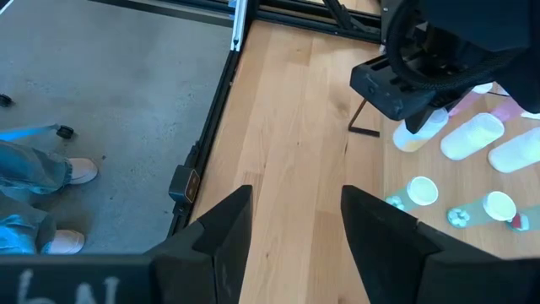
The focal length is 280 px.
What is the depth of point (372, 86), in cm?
19.7
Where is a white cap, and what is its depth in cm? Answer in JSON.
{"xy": [423, 191], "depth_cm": 25.2}
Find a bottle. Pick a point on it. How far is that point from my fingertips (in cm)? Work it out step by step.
Where the fingertips would meet: pixel (296, 198), depth ≈ 10.9 cm
Bottle: pixel (516, 154), depth ≈ 31.0 cm
Forward = object depth - fingertip depth = 31.0 - 10.9 = 20.1 cm
Right of the fingertips ≈ 27.1 cm
Down from the fingertips ≈ -1.5 cm
Straight-line distance = √(forward² + right² + down²) = √(20.1² + 27.1² + (-1.5)²) = 33.8 cm
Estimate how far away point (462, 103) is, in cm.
33.7
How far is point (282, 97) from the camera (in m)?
0.540
